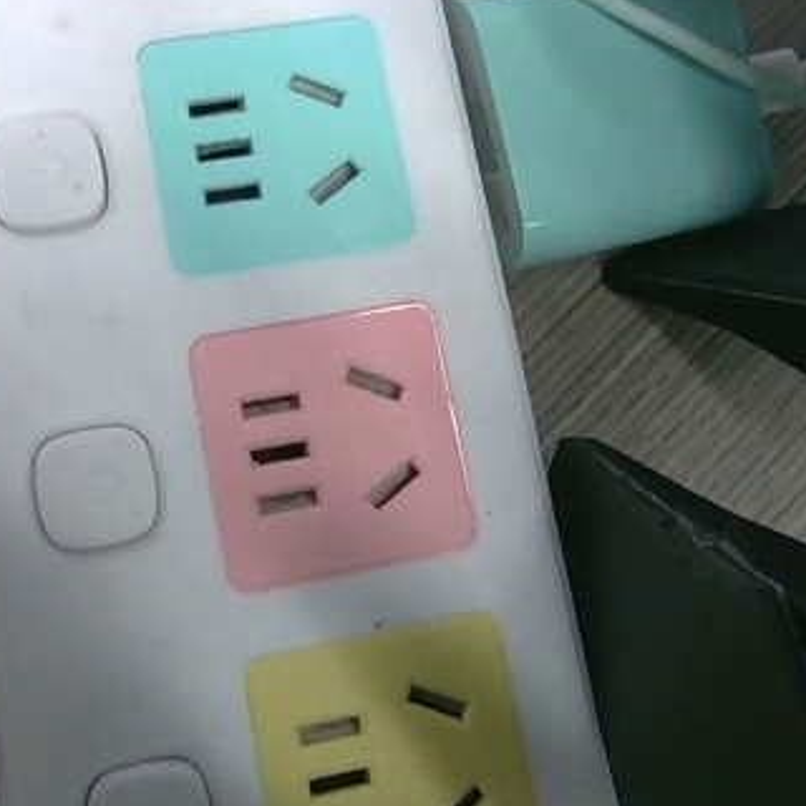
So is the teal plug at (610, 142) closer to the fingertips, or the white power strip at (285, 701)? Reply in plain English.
That's the white power strip.

